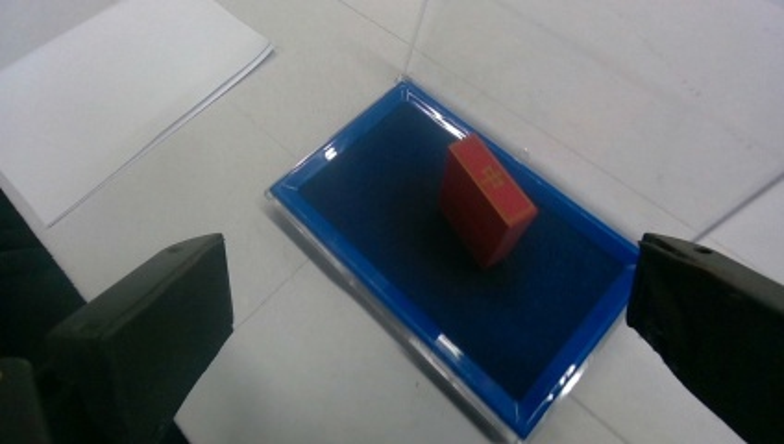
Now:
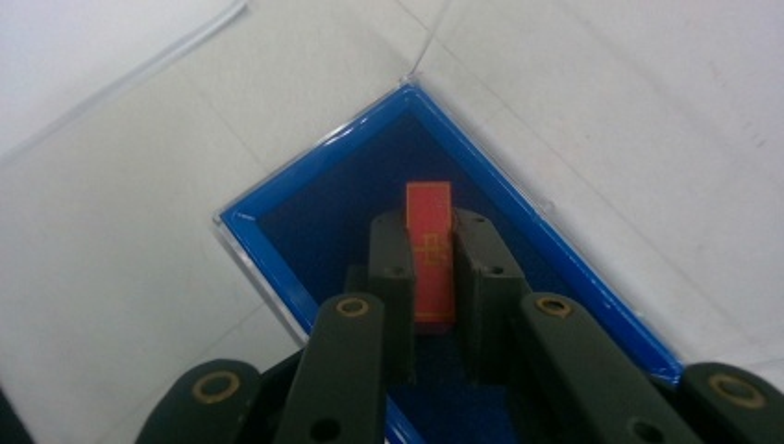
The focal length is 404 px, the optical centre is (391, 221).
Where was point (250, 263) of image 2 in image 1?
[296, 221]
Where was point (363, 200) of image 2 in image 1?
[377, 167]
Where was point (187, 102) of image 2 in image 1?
[235, 122]
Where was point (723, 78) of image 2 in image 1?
[658, 50]
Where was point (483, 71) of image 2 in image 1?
[461, 70]
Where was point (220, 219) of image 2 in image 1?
[271, 193]
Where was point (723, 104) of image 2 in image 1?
[661, 68]
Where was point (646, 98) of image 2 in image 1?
[596, 72]
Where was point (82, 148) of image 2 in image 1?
[160, 164]
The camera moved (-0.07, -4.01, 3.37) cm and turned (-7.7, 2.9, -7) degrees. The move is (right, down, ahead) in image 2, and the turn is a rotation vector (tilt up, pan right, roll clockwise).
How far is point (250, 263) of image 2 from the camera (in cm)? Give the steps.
Match in image 1: (296, 221)
Lens distortion: small
With the camera's turn undone = (296, 221) rotated by (7.7, -2.9, 7) degrees = (277, 153)
Shift in y = 153 − 263 = -110 px
Pixels from centre = 153 − 221 = -68 px
Depth = (focal length × move down − pixels from centre × move ahead) ÷ shift = (404 × (-4.01) − (-68) × 3.37) ÷ (-110) = (-1620.04 − (-229.16)) ÷ (-110) = -1390.88 ÷ (-110) = 12.6 cm
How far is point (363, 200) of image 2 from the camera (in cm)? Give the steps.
Match in image 1: (377, 167)
Lens distortion: small
With the camera's turn undone = (377, 167) rotated by (7.7, -2.9, 7) degrees = (366, 108)
Shift in y = 108 − 200 = -92 px
Pixels from centre = 108 − 221 = -113 px
Depth = (focal length × move down − pixels from centre × move ahead) ÷ shift = (404 × (-4.01) − (-113) × 3.37) ÷ (-92) = (-1620.04 − (-380.81)) ÷ (-92) = -1239.23 ÷ (-92) = 13.5 cm
